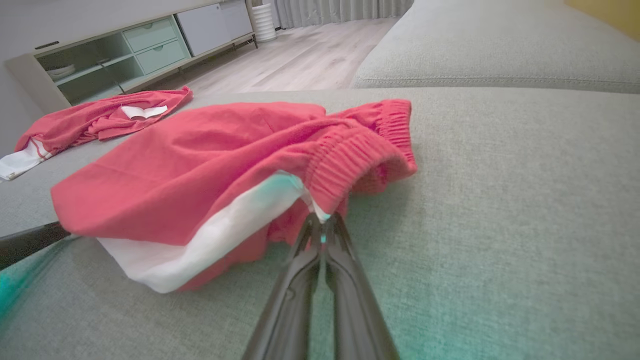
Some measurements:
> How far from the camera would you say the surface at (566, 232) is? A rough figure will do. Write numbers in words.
five inches
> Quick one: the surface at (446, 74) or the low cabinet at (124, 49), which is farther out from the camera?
the low cabinet at (124, 49)
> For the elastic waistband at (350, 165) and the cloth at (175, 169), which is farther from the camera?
the cloth
